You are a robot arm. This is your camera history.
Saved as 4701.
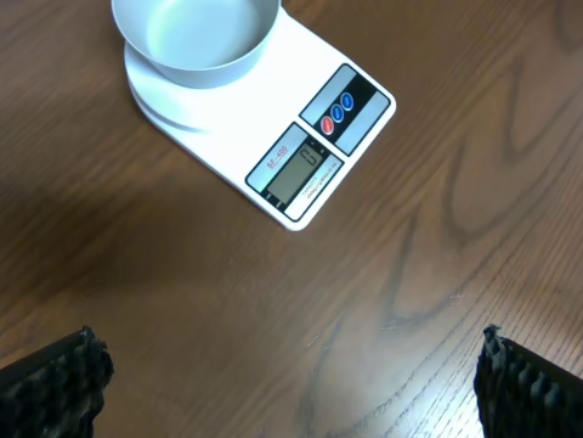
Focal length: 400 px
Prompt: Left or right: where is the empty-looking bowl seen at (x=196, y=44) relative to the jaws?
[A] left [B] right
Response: [A] left

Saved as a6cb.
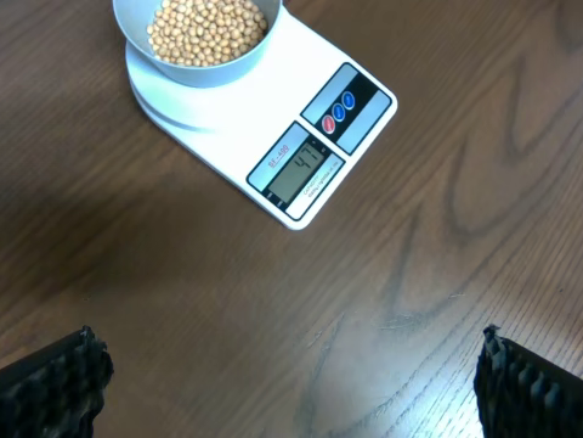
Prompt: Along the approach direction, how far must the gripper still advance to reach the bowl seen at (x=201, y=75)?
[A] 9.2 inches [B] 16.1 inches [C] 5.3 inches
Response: [A] 9.2 inches

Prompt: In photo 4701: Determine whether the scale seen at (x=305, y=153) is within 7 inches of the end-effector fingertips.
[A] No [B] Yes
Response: [A] No

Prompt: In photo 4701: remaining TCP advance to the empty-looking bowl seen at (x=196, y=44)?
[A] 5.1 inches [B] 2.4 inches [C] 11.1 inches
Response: [C] 11.1 inches

